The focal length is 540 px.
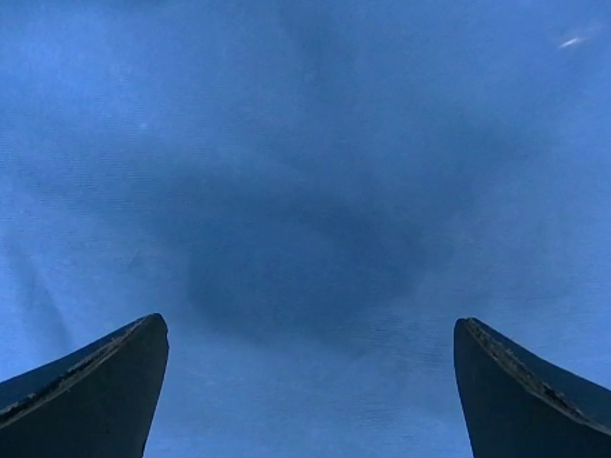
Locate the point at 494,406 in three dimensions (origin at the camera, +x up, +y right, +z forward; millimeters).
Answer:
(-37, 40, 110)

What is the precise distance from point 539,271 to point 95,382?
129 millimetres

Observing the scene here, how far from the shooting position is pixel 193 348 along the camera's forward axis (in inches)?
7.08

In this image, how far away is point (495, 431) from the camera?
0.109 metres

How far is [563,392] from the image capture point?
87mm

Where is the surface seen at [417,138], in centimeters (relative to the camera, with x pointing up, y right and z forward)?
(2.6, 3.2, 15.5)

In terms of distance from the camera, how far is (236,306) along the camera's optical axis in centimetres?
17.4

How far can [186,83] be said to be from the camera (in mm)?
155

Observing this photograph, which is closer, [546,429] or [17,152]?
[546,429]

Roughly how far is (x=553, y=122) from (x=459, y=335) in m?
0.066

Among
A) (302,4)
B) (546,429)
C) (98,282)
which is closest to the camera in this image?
(546,429)

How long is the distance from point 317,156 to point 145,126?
1.98 inches

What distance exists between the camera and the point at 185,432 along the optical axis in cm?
19.0

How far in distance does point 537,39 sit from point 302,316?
0.106 meters

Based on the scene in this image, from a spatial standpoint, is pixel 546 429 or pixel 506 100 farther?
pixel 506 100

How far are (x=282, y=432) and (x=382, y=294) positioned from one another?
0.208 ft

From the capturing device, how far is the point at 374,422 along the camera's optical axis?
183 mm

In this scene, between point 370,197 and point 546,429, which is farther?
point 370,197

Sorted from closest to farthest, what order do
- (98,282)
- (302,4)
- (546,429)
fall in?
(546,429), (302,4), (98,282)

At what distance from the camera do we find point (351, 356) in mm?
176

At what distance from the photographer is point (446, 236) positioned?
162mm

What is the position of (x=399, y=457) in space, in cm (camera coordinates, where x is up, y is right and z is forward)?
(-8.1, 3.4, 18.7)

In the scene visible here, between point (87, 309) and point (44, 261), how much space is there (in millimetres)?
20
